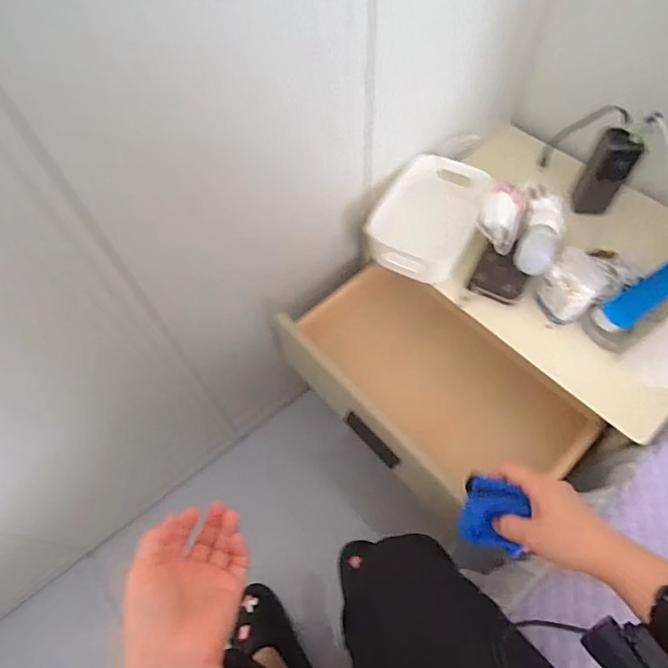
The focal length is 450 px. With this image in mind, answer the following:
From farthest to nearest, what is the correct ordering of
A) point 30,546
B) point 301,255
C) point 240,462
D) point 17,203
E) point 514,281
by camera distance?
point 240,462
point 30,546
point 301,255
point 514,281
point 17,203

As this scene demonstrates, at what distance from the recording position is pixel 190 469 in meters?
1.075

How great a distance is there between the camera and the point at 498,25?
2.448ft

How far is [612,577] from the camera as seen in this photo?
35.2cm

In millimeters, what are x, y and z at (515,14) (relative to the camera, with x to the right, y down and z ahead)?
(297, -524, 732)

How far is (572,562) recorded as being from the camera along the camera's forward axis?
374mm

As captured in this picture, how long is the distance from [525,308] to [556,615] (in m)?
0.378

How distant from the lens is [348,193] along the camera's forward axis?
68.4cm

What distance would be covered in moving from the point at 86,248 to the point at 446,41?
690 mm

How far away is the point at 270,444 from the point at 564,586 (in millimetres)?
835

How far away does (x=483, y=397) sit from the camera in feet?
2.236

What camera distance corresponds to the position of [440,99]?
0.830 meters

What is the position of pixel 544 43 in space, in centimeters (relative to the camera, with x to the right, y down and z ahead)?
(35.0, -48.2, 74.0)

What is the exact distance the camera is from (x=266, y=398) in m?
1.102

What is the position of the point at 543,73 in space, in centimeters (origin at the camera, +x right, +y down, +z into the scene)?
(36.0, -44.9, 76.8)

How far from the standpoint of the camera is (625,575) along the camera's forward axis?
34.6cm

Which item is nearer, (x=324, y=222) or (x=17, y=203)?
(x=17, y=203)

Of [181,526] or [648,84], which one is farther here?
[648,84]

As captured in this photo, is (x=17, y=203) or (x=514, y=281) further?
(x=514, y=281)

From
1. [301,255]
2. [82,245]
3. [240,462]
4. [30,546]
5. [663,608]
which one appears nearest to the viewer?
[663,608]

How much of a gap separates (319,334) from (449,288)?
214 millimetres

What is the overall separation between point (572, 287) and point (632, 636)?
0.395m

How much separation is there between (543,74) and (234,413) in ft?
2.931
